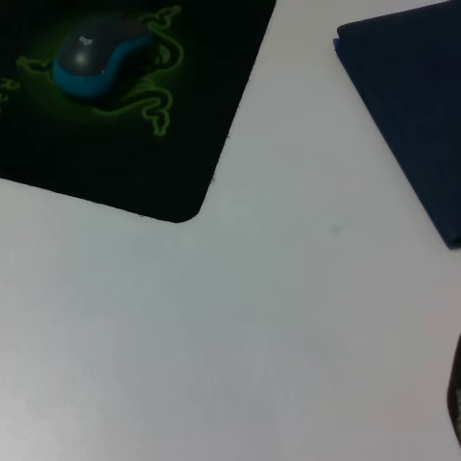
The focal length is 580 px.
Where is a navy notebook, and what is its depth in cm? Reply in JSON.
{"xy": [415, 62], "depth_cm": 46.1}
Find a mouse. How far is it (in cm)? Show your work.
Location: (93, 53)
Endpoints: (72, 30), (118, 71)
Size in the image = √((118 − 72)² + (71 − 30)²) = 62 px
True size ≈ 5.0 cm
Distance = focal length × true size ÷ size in the image = 580 × 5.0 ÷ 62 = 46.8 cm
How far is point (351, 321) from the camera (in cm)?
36.7
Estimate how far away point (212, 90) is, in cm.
47.2
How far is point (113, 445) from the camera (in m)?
0.33
